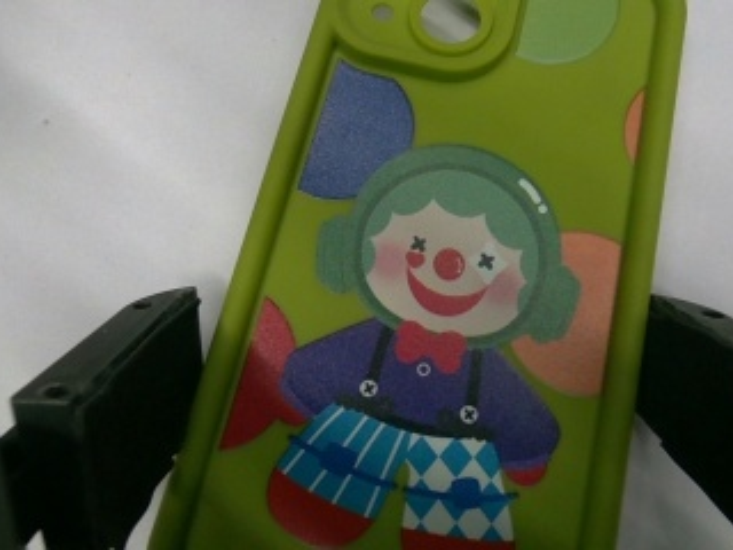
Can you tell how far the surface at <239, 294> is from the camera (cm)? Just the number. 8.9
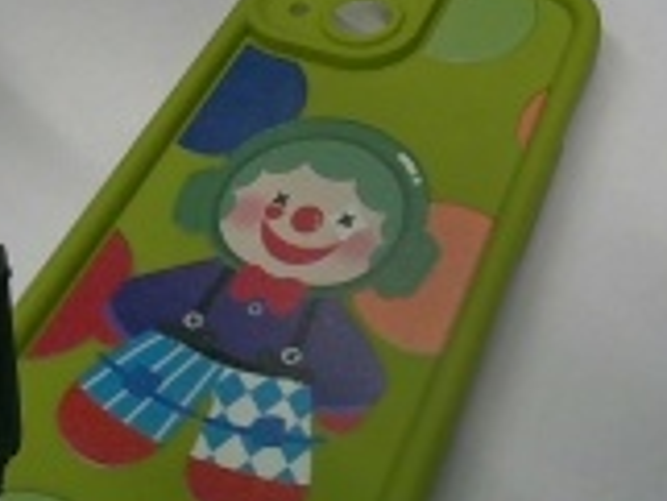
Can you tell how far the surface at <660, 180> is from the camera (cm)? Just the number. 17.4
